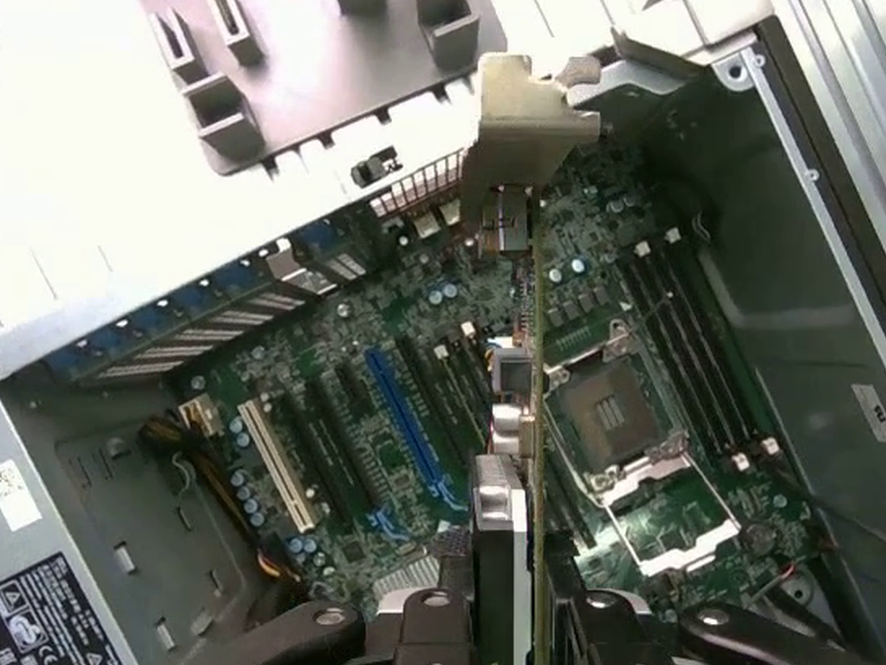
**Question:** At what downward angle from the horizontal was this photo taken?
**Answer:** 89 degrees.

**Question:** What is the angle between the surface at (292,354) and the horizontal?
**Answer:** 1 degree.

